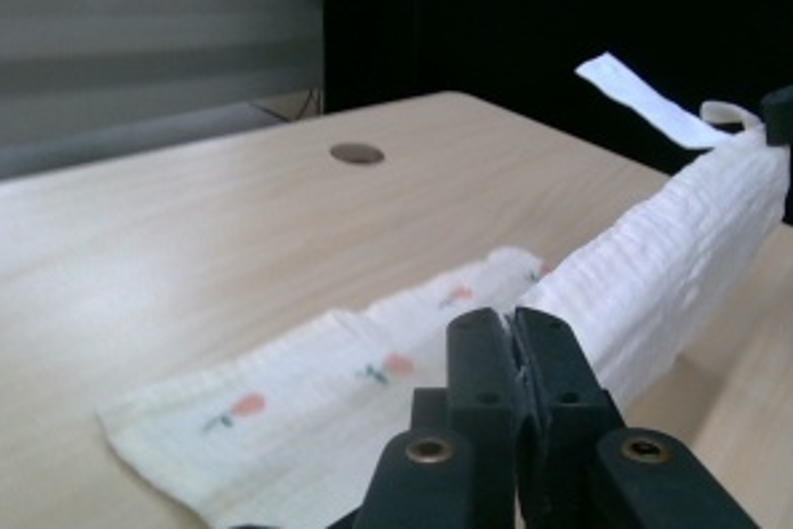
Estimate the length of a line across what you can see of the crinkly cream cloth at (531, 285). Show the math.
True size ≈ 32.2 cm
Opposite edges: (203, 519), (756, 126)
Apparent size = √((756 - 203)² + (519 - 126)²) = 678 px
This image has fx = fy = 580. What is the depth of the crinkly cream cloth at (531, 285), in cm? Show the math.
Distance from the camera = focal length × true size / apparent size = 580 × 32.2 / 678 = 27.5 cm
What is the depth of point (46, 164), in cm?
161.6
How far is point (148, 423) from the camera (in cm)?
25.6
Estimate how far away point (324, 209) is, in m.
0.43
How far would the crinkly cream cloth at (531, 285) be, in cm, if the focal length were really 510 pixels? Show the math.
Distance from the camera = focal length × true size / apparent size = 510 × 32.2 / 678 = 24.2 cm
